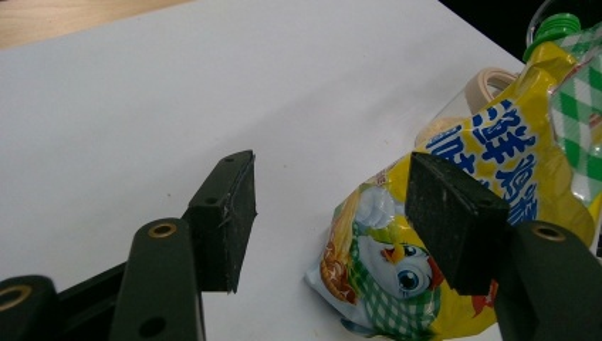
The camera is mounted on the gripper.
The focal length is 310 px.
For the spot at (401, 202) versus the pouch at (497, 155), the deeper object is the spot at (401, 202).
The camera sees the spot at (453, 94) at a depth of 407mm.
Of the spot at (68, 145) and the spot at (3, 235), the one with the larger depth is the spot at (68, 145).
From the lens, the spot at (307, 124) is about 301mm away.
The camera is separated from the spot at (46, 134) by 219mm.
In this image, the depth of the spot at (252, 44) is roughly 338mm.
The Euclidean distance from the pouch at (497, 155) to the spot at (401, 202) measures 52mm.
